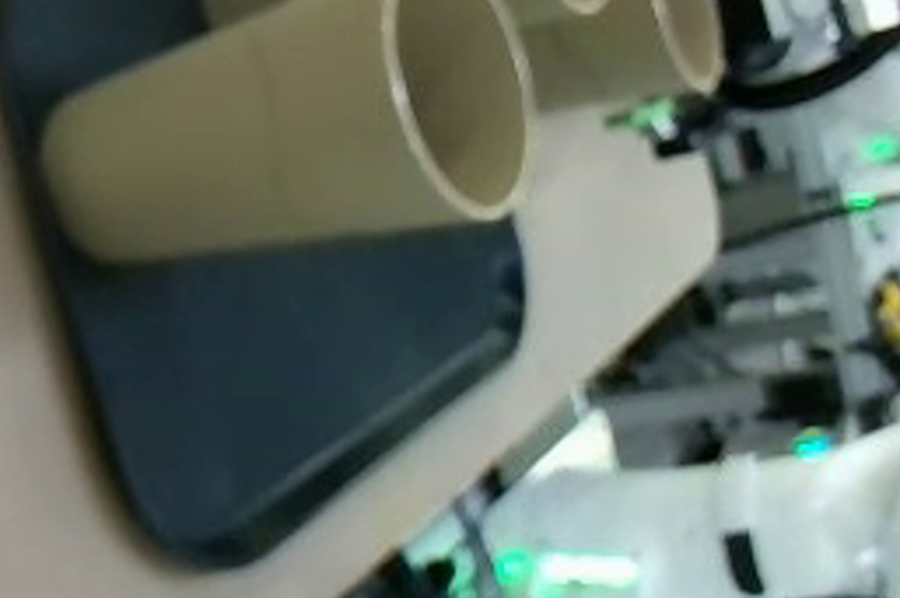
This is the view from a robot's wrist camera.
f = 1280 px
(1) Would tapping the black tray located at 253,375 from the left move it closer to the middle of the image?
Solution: yes
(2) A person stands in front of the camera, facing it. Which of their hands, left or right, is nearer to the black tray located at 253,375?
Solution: right
